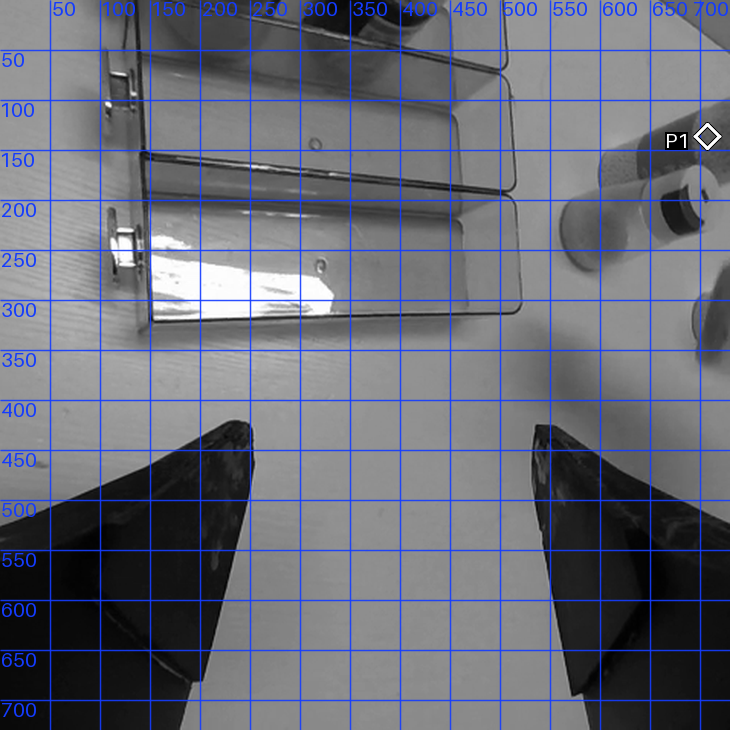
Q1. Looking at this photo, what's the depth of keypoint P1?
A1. 42.1 centimetres

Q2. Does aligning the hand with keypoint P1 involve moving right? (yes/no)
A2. Yes

